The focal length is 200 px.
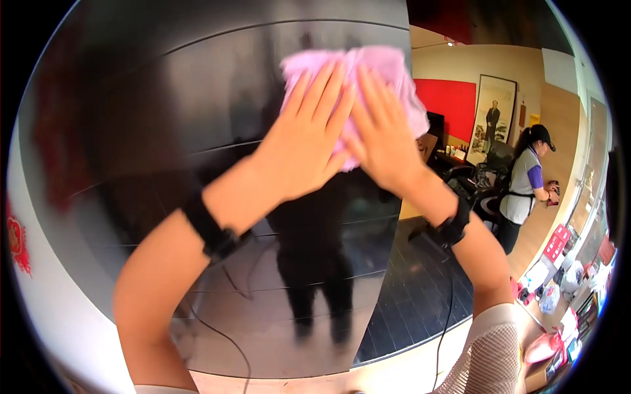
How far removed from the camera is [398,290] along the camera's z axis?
1545 mm

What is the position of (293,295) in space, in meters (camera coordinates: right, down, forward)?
(-0.106, 0.494, 0.928)

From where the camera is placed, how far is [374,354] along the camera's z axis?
3.508ft

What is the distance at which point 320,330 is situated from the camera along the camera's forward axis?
1084mm

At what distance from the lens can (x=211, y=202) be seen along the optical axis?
15.2 centimetres

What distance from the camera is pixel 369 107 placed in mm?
214

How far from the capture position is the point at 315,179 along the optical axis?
8.60 inches

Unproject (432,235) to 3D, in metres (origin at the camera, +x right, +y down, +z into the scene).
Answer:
(0.165, 0.054, 0.245)

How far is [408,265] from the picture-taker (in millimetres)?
1761

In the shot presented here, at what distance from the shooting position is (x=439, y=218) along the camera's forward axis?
21.9 cm

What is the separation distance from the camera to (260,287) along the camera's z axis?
861 mm
